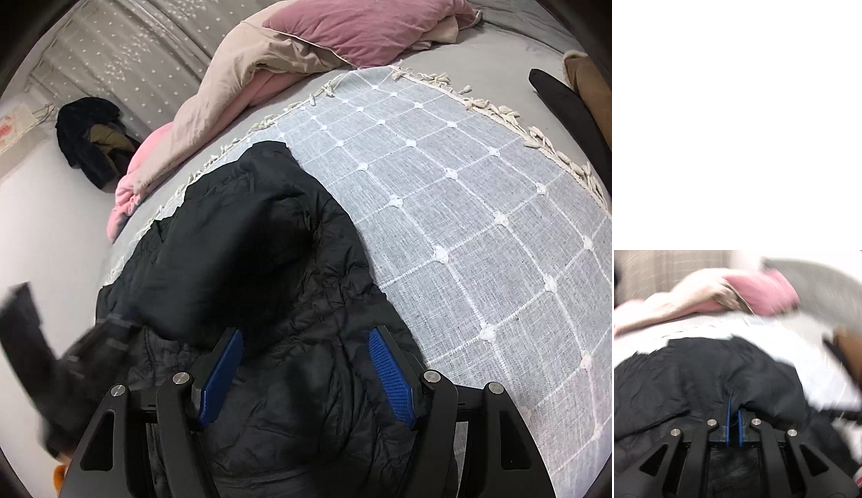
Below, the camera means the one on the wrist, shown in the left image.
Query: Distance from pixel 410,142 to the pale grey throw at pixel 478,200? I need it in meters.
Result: 0.125
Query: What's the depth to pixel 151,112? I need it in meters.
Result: 1.424
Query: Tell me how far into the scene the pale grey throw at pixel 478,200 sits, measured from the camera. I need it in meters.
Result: 0.177
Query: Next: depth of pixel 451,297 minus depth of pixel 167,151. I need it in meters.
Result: -0.526
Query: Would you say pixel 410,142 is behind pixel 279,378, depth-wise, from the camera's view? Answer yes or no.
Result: yes
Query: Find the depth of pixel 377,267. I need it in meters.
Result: 0.202
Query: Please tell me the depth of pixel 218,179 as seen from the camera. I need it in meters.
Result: 0.398
